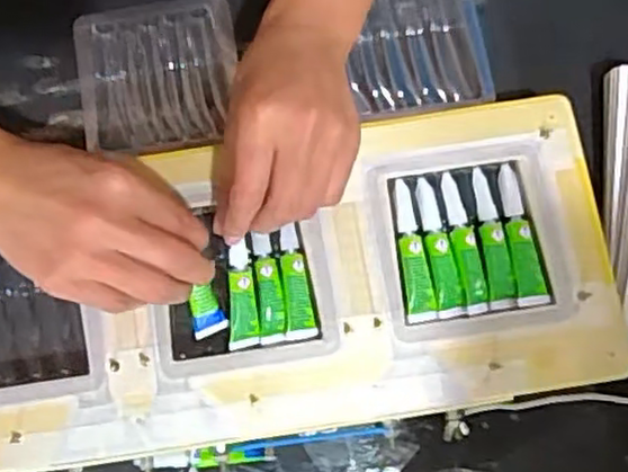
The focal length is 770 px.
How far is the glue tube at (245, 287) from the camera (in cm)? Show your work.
Edges: (241, 239), (245, 349)
Physical span ≈ 6.3 cm
Span in the image = sqrt((245 - 241)^2 + (349 - 239)^2) = 110 px
Depth = focal length * physical span / span in the image = 770 * 6.3 / 110 = 44.1 cm
